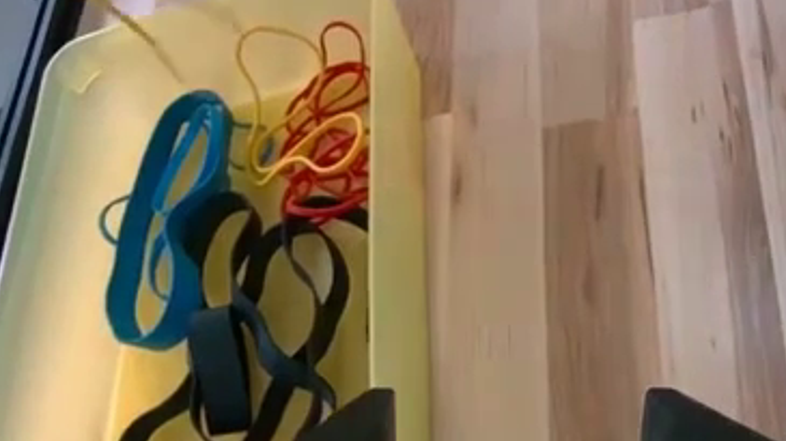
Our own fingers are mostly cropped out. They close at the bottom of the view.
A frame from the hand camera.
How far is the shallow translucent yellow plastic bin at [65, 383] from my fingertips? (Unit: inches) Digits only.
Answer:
11.8
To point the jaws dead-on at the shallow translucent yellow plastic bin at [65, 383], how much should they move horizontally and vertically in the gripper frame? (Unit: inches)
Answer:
left 8.0, then down 3.6
